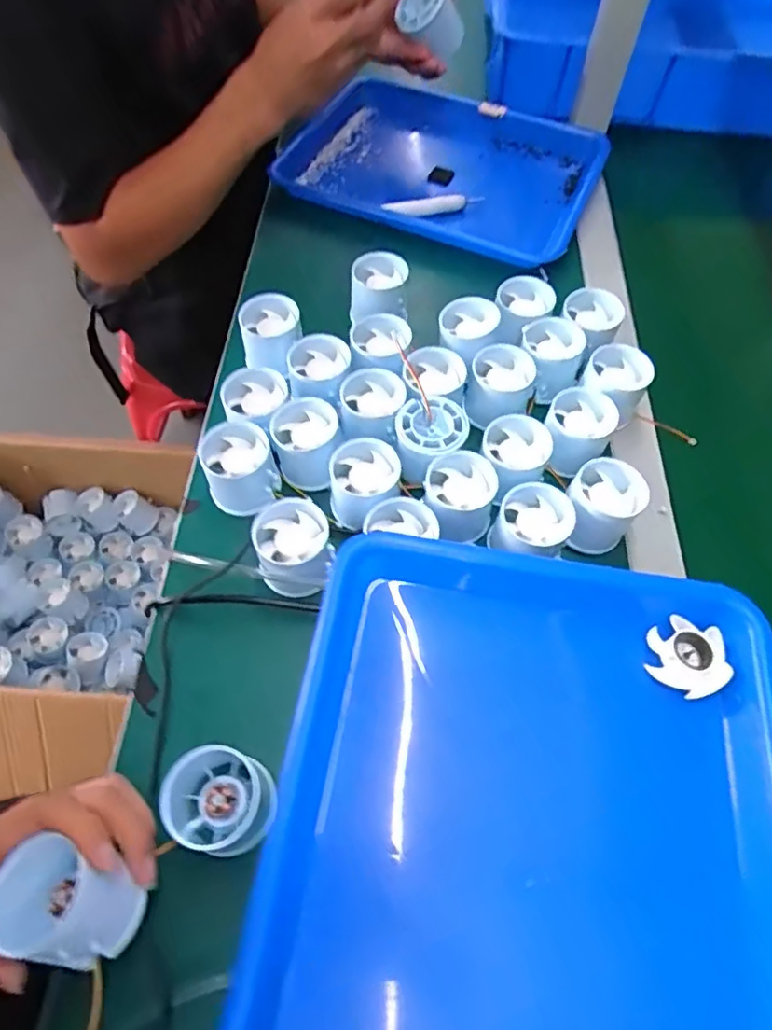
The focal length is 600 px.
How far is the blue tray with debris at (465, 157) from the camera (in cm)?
69.2
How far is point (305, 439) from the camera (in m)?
0.447
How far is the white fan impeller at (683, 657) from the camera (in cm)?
34.3
